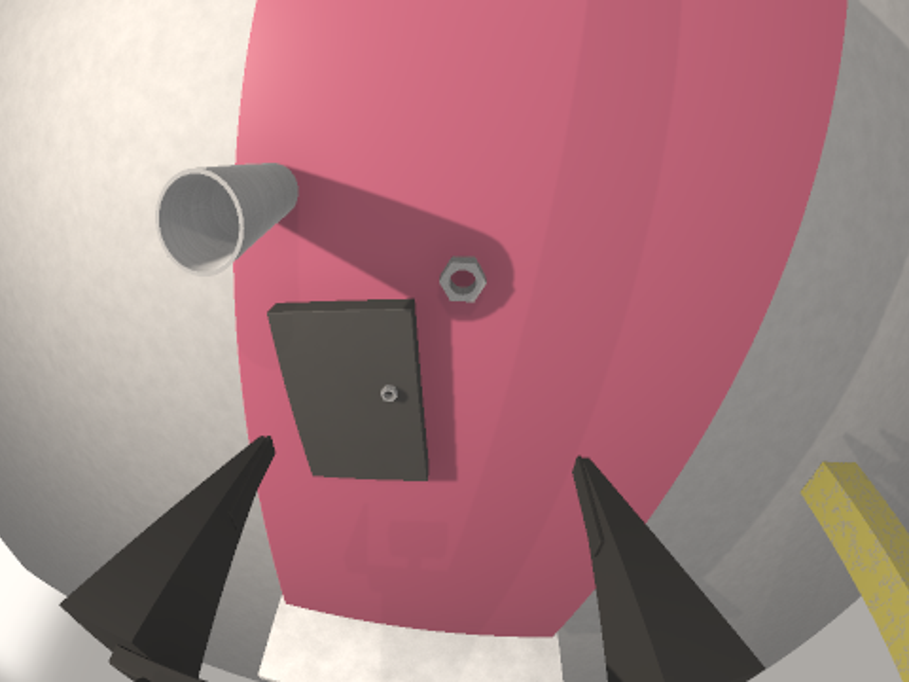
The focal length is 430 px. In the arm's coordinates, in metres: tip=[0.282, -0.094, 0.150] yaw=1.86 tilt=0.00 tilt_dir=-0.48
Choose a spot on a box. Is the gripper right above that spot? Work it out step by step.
Box: at (349, 385)
Where the gripper would land: (449, 256)
Offset right in the image ≈ -0.084 m
Offset up in the image ≈ -0.115 m
Image right, in the arm's axes = (cos(yaw), sin(yaw)) = (cos(1.86), sin(1.86)) = (-0.285, 0.958)
Image up, in the arm's axes = (-sin(yaw), cos(yaw)) = (-0.958, -0.285)
Move = offset right × image right + offset up × image up = -0.084 × (-0.285, 0.958) + (-0.115) × (-0.958, -0.285) = (0.134, -0.048) m
Target = tip + move = (0.282, -0.094) + (0.134, -0.048) = (0.416, -0.142) m
Length of the move = √(0.134² + (-0.048)²) = 0.142 m
Lined up (within 0.02 m)? 0.142 ≥ 0.02, so no
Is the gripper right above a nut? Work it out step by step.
Nut: at (459, 290)
Where the gripper would land: (449, 256)
Offset right in the image ≈ 0.009 m
Offset up in the image ≈ -0.025 m
Image right, in the arm's axes = (cos(yaw), sin(yaw)) = (cos(1.86), sin(1.86)) = (-0.285, 0.958)
Image up, in the arm's axes = (-sin(yaw), cos(yaw)) = (-0.958, -0.285)
Move = offset right × image right + offset up × image up = 0.009 × (-0.285, 0.958) + (-0.025) × (-0.958, -0.285) = (0.021, 0.016) m
Target = tip + move = (0.282, -0.094) + (0.021, 0.016) = (0.303, -0.078) m
Length of the move = √(0.021² + 0.016²) = 0.026 m
Lined up (within 0.02 m)? 0.026 ≥ 0.02, so no
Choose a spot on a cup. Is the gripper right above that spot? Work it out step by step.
Cup: at (213, 218)
Where the gripper would land: (449, 256)
Offset right in the image ≈ -0.171 m
Offset up in the image ≈ 0.045 m
Image right, in the arm's axes = (cos(yaw), sin(yaw)) = (cos(1.86), sin(1.86)) = (-0.285, 0.958)
Image up, in the arm's axes = (-sin(yaw), cos(yaw)) = (-0.958, -0.285)
Move = offset right × image right + offset up × image up = -0.171 × (-0.285, 0.958) + 0.045 × (-0.958, -0.285) = (0.006, -0.177) m
Target = tip + move = (0.282, -0.094) + (0.006, -0.177) = (0.288, -0.271) m
Length of the move = √(0.006² + (-0.177)²) = 0.177 m
Lined up (within 0.02 m)? 0.177 ≥ 0.02, so no
